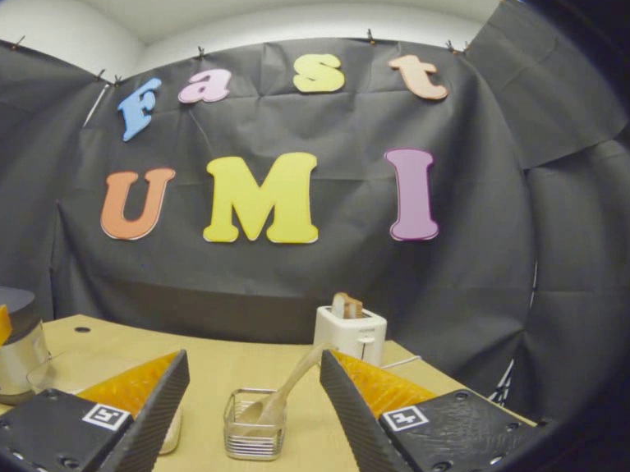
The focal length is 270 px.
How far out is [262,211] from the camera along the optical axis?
2.572 feet

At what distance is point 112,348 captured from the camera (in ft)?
1.640

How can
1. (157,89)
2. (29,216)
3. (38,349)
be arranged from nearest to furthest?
(38,349) → (29,216) → (157,89)

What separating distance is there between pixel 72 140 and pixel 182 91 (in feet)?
2.230

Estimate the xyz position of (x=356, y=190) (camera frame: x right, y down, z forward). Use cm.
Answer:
(12.3, -14.8, 76.8)

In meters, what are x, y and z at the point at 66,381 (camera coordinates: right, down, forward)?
(-0.448, 0.312, 0.260)

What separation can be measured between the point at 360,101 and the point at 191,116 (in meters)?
0.659

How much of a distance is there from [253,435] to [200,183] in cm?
84.2

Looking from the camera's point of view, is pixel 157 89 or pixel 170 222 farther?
pixel 157 89

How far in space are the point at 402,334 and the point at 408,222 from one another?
37.7 centimetres

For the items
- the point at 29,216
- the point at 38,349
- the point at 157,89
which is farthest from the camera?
the point at 157,89

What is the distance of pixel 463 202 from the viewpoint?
29.54 inches

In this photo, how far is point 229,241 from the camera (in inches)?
30.70

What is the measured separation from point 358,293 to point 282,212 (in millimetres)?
343

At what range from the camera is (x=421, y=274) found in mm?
743

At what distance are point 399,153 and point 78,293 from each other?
1.339 metres

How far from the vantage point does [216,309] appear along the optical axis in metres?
0.740

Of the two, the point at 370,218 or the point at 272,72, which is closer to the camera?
the point at 370,218

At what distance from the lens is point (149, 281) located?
0.755 meters

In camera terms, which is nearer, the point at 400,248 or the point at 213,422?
the point at 213,422

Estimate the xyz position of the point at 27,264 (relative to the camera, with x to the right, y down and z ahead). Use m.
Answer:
(-1.224, 0.112, 0.647)

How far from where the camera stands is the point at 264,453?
209 millimetres

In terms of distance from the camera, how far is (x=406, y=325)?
29.43 inches
